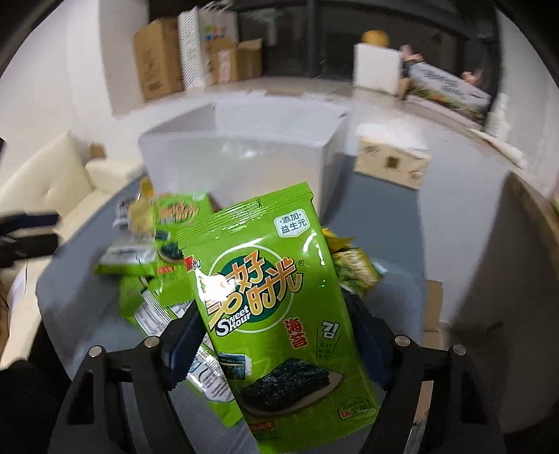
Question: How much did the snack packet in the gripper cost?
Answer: Can't tell from the photo.

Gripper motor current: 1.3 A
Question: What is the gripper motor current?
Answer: The gripper motor current is 1.3 A.

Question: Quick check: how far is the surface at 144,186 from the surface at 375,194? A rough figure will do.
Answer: 409 millimeters

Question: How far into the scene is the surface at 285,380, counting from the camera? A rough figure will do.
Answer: 88 millimeters

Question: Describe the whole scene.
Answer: A black gripper is at a green snack packet with Chinese writing and a picture of dark food on it, above a grey surface. More packets lie behind it, in front of a large open white box. Further back there are cardboard boxes, a pale seat on the left and a curved light-coloured counter.

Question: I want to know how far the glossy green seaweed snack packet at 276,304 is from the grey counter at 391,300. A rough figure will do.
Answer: 162 millimeters

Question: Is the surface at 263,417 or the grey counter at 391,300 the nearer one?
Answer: The surface at 263,417

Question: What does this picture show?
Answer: It shows a green snack packet up close between black gripper fingers, with more packets and a white box on a grey surface behind it.

